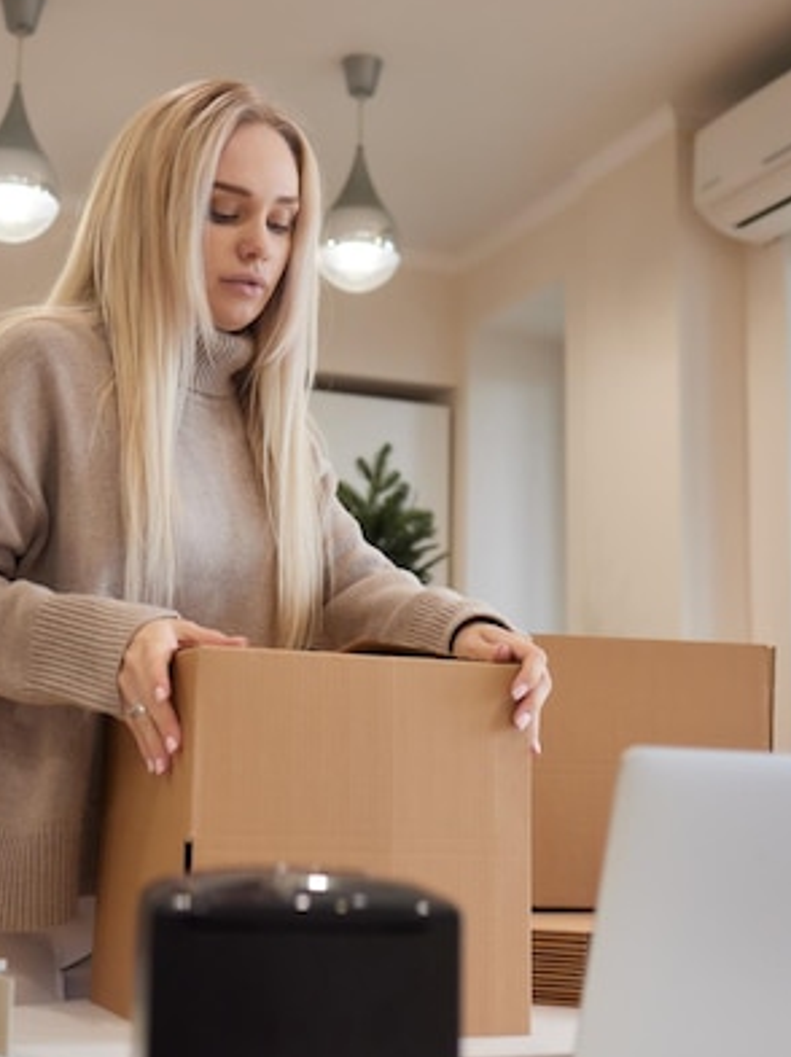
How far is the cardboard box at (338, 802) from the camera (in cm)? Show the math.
Edges: (101, 840), (532, 840)
Actual span ≈ 25.2 cm
Apparent span = 532 − 101 = 431 px
Focal length ≈ 1670 px
Depth = focal length × actual span / apparent span = 1670 × 25.2 / 431 = 97.6 cm
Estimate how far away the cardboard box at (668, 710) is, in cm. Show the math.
Edges: (588, 636), (588, 910)
Actual span ≈ 21.7 cm
Apparent span = 910 − 636 = 274 px
Depth = focal length × actual span / apparent span = 1670 × 21.7 / 274 = 132.3 cm
